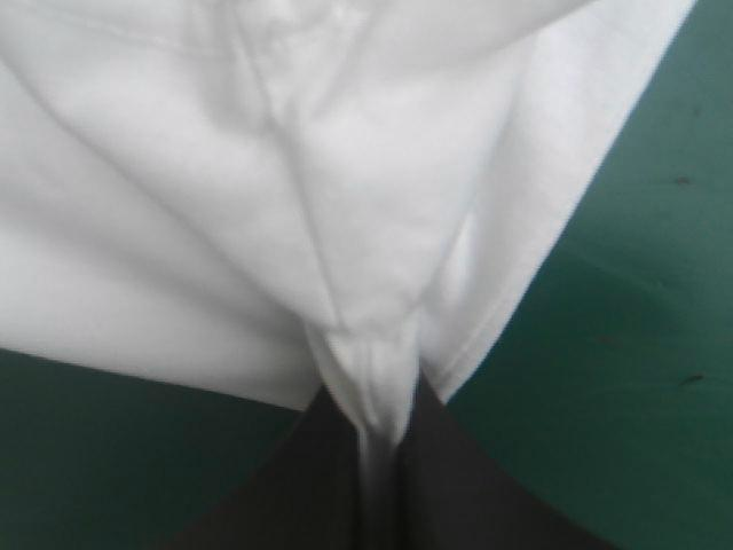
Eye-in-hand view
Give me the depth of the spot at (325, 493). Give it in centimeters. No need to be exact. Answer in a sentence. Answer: The estimated depth of the spot at (325, 493) from the camera is 7 centimeters.
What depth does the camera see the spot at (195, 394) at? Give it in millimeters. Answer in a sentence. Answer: In camera coordinates, the spot at (195, 394) has a depth of 130 millimeters.
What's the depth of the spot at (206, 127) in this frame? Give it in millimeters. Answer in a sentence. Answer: Along the camera's viewing axis, the spot at (206, 127) is 98 millimeters out.
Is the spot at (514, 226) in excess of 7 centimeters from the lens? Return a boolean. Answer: true
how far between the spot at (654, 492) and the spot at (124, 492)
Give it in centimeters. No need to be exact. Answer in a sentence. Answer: A straight line from the spot at (654, 492) to the spot at (124, 492) would be 13 centimeters long.
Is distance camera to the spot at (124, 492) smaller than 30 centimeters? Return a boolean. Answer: true
